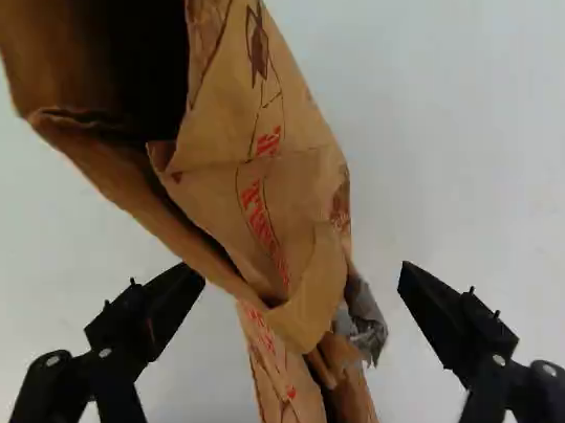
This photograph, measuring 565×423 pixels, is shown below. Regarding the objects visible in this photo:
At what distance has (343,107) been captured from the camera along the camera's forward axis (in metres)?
0.38

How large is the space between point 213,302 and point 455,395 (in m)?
0.54

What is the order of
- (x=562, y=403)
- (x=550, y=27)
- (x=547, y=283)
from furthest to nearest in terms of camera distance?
1. (x=547, y=283)
2. (x=550, y=27)
3. (x=562, y=403)

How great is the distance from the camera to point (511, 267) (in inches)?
16.98

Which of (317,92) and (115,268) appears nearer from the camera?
(317,92)

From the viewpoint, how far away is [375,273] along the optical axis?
0.44 metres

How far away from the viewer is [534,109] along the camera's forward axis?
373mm

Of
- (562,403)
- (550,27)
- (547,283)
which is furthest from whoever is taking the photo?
(547,283)

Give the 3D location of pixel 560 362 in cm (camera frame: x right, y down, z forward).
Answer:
(58.9, 32.2, 47.4)

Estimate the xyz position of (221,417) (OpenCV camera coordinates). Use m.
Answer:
(-0.123, 0.418, 0.515)

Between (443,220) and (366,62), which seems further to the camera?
(443,220)

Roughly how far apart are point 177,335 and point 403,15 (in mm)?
645

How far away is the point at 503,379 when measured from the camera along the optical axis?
9.1cm

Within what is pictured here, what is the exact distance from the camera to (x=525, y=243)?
0.42 meters

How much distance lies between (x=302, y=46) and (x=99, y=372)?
1.362ft

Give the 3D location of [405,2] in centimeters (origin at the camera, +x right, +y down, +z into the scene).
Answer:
(17.8, -30.4, 34.7)

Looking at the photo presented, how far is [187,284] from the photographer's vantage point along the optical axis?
0.16 meters

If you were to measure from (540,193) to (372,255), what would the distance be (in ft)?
1.02

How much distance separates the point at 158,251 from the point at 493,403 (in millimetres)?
456

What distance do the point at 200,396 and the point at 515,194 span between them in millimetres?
695

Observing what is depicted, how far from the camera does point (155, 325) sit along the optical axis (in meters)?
0.13

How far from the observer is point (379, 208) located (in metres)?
0.41

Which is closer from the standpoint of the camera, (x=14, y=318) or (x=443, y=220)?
(x=443, y=220)
